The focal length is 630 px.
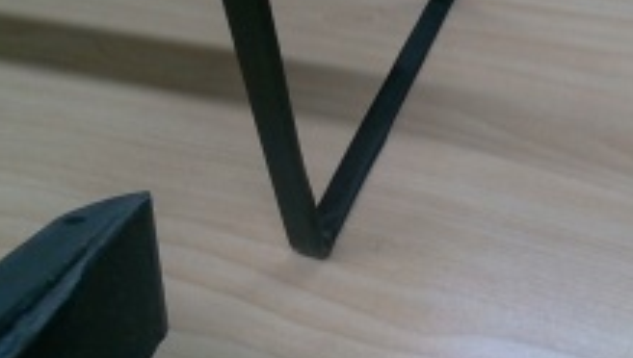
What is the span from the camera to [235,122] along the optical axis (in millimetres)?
275

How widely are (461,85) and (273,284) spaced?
0.409 feet

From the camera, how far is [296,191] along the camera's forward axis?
0.188 metres

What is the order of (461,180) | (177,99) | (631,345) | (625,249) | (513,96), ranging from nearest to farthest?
(631,345) < (625,249) < (461,180) < (513,96) < (177,99)

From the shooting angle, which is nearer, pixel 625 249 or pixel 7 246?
pixel 625 249

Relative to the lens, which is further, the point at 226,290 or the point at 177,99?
the point at 177,99

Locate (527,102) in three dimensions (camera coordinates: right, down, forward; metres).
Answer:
(0.090, -0.033, 0.257)

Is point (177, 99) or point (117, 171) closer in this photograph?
point (117, 171)

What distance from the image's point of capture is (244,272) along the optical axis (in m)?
0.215

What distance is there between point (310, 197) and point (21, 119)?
16.8 centimetres

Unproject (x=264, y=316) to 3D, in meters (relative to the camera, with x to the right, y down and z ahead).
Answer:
(-0.016, 0.043, 0.202)

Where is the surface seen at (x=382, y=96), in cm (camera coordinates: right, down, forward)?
(2.9, -3.6, 26.9)

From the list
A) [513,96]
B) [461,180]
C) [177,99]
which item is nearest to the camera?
[461,180]

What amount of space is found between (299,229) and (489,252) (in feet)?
0.210

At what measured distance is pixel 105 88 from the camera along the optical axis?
30.6 centimetres

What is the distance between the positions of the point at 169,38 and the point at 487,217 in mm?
195

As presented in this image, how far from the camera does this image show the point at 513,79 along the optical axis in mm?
270

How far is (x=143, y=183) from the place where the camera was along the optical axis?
25.5cm

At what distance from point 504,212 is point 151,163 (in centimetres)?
14.1

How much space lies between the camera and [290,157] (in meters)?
0.175

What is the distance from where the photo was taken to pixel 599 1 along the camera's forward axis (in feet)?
1.005

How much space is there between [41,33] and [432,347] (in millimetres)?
273

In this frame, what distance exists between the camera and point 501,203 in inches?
8.70
